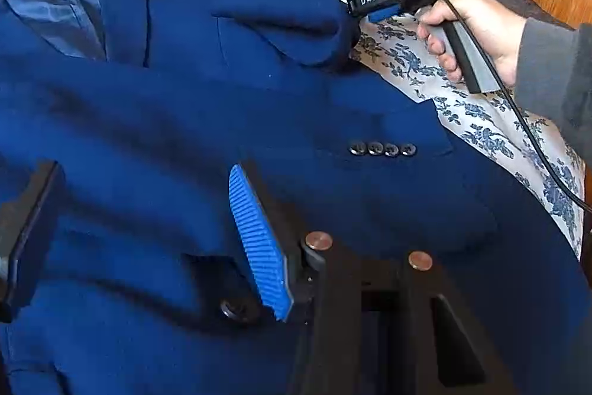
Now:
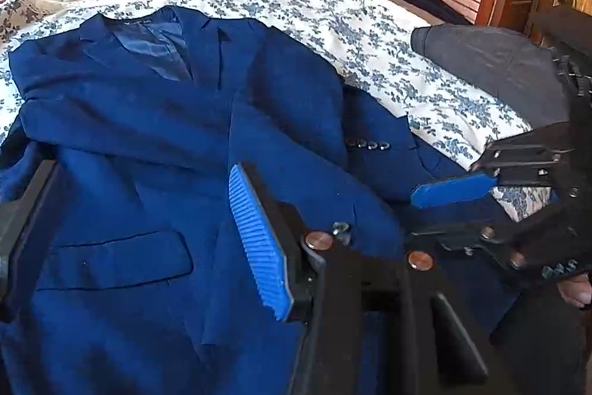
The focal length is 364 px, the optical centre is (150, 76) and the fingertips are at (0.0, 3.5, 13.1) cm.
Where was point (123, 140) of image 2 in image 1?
out of view
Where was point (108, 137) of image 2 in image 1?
out of view
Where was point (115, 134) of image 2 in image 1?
out of view
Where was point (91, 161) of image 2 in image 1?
out of view
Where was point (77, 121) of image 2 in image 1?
out of view
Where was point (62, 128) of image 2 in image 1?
out of view
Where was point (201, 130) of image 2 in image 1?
[103, 142]
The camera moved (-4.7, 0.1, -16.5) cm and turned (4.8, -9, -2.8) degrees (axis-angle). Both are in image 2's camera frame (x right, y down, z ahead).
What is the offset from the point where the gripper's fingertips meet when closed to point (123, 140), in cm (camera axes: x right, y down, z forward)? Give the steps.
In image 1: out of view, so can't triangulate
Estimated depth ≈ 35.1 cm
Right of the camera = (x - centre x) · depth / focal length = (123 - 150) · 35.1 / 364 = -2.6 cm
Down from the camera = (y - centre y) · depth / focal length = (140 - 76) · 35.1 / 364 = 6.2 cm
From the fingertips = (right, down, depth) - fingertips = (-2.6, 6.2, 35.1) - (0.0, 3.5, 13.1) = (-2.6, 2.7, 22.0) cm
Between the fingers? no
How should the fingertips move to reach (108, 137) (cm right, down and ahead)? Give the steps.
In image 1: out of view, so can't triangulate
Estimated depth ≈ 35.0 cm
Right of the camera = (x - centre x) · depth / focal length = (108 - 150) · 35.0 / 364 = -4.0 cm
Down from the camera = (y - centre y) · depth / focal length = (137 - 76) · 35.0 / 364 = 5.9 cm
From the fingertips = (right, down, depth) - fingertips = (-4.0, 5.9, 35.0) - (0.0, 3.5, 13.1) = (-4.0, 2.4, 21.9) cm
Between the fingers? no
